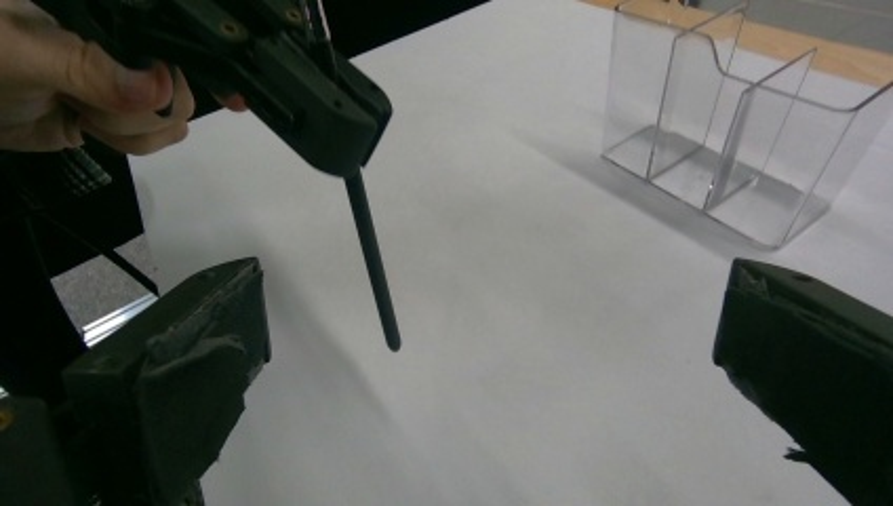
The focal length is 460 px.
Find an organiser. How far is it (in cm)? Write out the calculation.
Location: (742, 129)
Endpoints: (613, 45), (847, 176)
Size in the image = √((847 − 613)² + (176 − 45)²) = 268 px
Actual size ≈ 13.8 cm
Depth = focal length × actual size / size in the image = 460 × 13.8 / 268 = 23.7 cm
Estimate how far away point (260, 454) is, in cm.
21.6
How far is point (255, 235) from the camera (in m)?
0.325
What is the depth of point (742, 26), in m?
0.255
